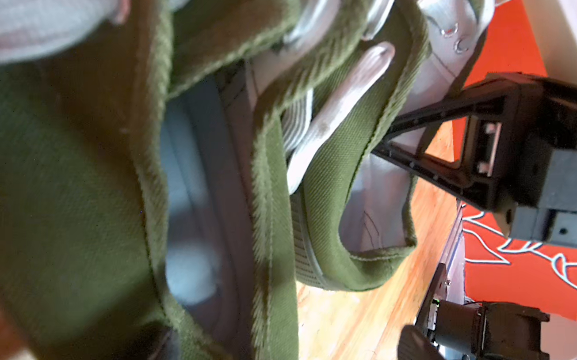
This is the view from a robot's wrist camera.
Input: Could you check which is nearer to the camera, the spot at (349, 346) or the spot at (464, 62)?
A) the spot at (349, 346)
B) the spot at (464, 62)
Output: B)
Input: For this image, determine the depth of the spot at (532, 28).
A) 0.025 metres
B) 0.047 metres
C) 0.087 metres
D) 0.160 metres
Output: D)
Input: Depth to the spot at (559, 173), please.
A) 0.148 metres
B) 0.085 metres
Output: A)
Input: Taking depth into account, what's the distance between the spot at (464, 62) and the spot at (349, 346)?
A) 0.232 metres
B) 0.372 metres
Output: A)
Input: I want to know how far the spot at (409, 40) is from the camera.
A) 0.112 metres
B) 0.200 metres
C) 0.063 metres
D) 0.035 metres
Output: A)
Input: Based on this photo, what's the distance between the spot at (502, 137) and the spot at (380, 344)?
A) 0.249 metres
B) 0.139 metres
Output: A)
